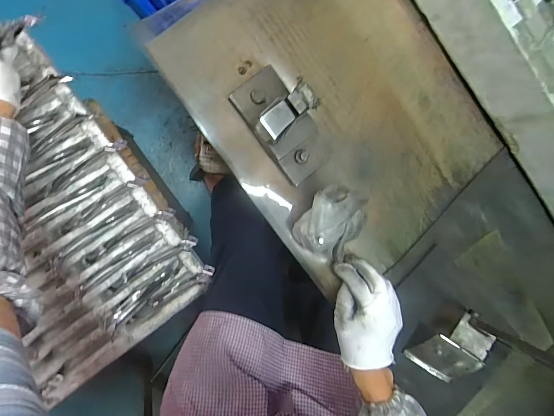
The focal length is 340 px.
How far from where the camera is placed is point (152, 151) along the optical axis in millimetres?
1150

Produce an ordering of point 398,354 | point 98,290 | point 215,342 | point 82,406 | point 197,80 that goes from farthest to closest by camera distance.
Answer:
point 82,406 → point 98,290 → point 215,342 → point 398,354 → point 197,80

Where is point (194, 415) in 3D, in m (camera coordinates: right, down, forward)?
(-0.120, 0.299, 0.487)

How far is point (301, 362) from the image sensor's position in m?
0.591

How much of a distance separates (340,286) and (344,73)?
27.2 centimetres

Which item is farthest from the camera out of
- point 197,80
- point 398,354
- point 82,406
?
point 82,406

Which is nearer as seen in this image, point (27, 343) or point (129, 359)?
point (27, 343)

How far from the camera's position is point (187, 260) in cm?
62.9

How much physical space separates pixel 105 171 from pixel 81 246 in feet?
0.456

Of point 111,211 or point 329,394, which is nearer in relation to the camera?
point 329,394

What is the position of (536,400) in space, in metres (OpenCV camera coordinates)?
(0.392, 0.292, 0.544)

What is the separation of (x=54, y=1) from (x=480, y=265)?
1.315 m

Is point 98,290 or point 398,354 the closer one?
point 398,354

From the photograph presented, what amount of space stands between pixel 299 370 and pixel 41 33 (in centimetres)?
119.0

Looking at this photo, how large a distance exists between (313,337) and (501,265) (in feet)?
1.158

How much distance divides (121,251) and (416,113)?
1.773 ft

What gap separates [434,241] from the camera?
0.489 metres

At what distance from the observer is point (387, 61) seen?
457 millimetres

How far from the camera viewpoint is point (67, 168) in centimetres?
58.9

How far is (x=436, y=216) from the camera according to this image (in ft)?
1.617

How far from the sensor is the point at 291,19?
0.420 metres

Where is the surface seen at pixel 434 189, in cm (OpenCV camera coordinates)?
(21.7, -2.6, 49.0)

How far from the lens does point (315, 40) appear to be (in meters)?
0.429
